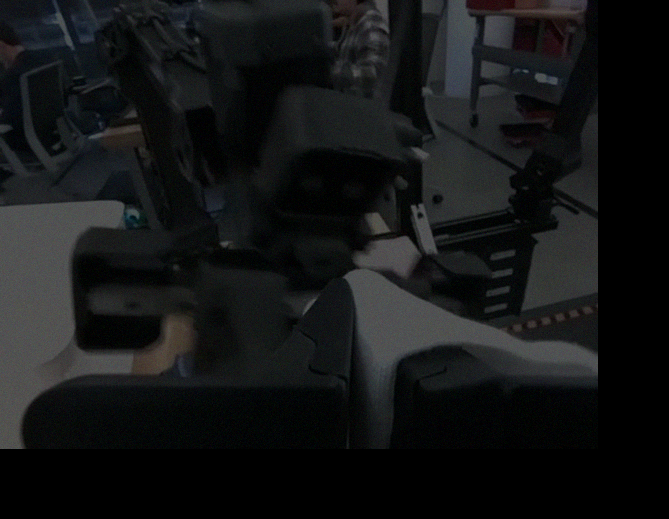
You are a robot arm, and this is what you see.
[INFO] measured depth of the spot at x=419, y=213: 65 centimetres
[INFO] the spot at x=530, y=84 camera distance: 300 centimetres
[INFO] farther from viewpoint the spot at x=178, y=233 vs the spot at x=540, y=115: the spot at x=540, y=115
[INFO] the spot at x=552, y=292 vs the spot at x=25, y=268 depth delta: 118 centimetres
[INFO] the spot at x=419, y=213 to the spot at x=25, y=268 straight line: 57 centimetres
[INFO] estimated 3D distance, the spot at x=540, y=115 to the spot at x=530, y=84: 26 centimetres
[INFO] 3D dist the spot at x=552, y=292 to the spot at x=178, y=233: 175 centimetres
